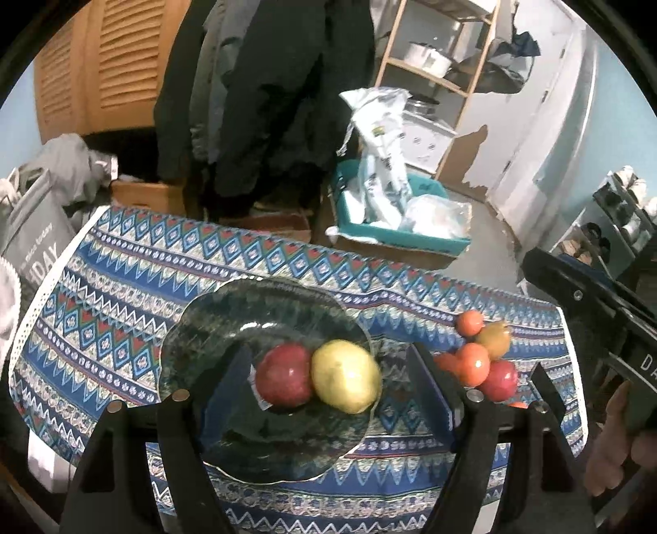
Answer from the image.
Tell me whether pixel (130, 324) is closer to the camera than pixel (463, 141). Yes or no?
yes
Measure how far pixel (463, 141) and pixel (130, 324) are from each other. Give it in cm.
186.9
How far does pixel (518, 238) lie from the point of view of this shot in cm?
142.4
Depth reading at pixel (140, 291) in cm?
29.8
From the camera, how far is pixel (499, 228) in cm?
150.3
